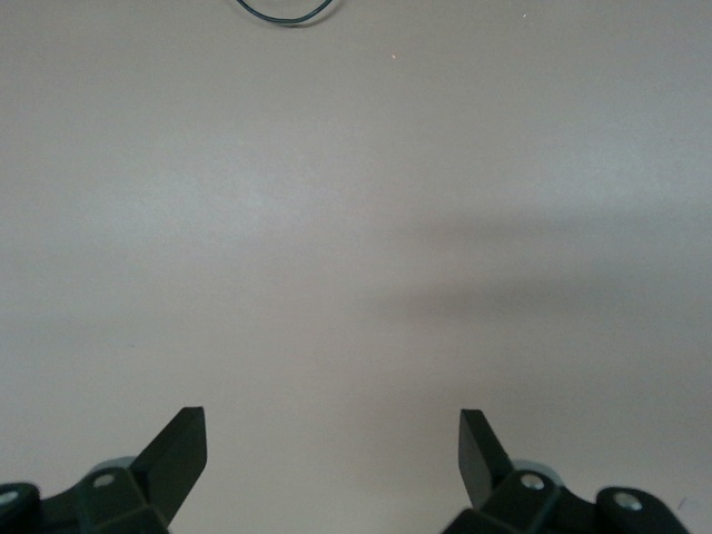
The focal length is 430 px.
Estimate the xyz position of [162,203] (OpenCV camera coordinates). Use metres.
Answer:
(-0.255, -0.091, 0.560)

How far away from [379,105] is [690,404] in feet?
1.823

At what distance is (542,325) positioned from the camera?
0.555 m

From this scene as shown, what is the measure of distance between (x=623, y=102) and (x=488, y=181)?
0.182 metres

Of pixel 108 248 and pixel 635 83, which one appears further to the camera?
pixel 108 248

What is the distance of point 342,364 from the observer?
0.577 m

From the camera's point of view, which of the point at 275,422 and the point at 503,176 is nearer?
the point at 503,176

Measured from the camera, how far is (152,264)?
571mm

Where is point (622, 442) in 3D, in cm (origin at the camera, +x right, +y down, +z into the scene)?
(34.9, 22.5, 56.9)

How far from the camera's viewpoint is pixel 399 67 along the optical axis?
0.526m

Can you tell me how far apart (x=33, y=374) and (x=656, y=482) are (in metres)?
0.881

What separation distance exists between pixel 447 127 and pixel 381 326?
0.868ft

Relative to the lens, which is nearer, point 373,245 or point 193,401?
point 373,245

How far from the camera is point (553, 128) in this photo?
523mm

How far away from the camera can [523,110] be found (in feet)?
1.714

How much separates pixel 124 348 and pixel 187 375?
0.309 ft

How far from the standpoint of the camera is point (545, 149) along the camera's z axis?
52.6cm

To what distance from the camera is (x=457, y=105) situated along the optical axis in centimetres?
52.7

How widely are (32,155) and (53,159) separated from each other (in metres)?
0.029

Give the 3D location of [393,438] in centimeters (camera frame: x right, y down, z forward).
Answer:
(4.7, 22.6, 58.6)

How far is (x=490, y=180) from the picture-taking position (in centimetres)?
53.5
